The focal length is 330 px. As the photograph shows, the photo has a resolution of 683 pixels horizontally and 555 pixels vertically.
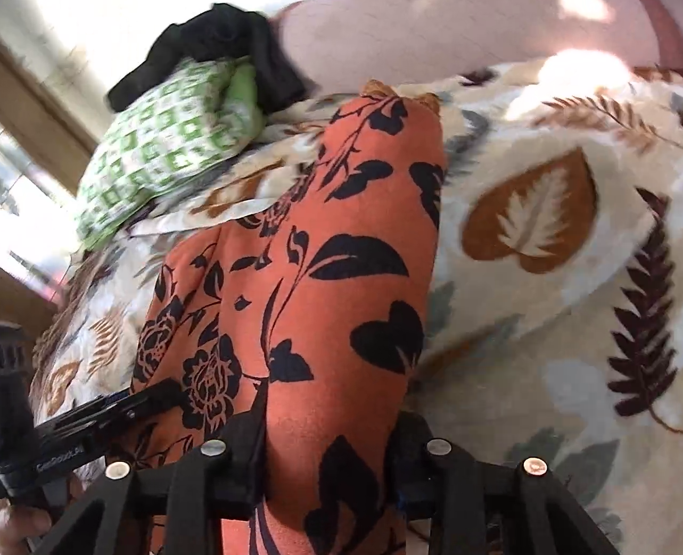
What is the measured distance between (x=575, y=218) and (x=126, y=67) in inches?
48.02

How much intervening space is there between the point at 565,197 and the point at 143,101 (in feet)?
2.17

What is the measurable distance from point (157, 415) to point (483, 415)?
20.6cm

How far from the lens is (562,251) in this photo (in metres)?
0.22

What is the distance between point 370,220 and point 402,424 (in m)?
0.06

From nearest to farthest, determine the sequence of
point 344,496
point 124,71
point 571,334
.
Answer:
point 344,496 → point 571,334 → point 124,71

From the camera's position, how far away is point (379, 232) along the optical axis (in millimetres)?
98

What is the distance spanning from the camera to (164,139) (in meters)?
0.45

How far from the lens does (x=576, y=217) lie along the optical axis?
0.23 meters

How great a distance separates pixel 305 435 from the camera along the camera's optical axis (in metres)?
0.08

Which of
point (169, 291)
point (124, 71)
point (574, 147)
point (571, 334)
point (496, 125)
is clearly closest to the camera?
point (571, 334)

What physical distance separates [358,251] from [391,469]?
0.06 meters

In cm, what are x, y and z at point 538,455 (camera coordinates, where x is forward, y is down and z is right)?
(15.1, 10.5, 12.2)

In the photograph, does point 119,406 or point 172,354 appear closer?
point 119,406

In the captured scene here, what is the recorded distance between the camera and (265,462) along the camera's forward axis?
0.08 metres

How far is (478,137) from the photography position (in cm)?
32.1

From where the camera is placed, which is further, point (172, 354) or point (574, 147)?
point (574, 147)

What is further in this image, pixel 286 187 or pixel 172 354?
pixel 286 187

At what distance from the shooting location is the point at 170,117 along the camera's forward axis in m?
0.43

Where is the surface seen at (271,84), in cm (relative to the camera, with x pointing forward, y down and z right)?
(47.4, -32.6, -11.1)

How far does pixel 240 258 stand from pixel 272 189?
0.727 feet

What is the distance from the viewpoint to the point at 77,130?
824 mm

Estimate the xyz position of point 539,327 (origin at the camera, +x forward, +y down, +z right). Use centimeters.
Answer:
(19.7, 3.3, 13.9)
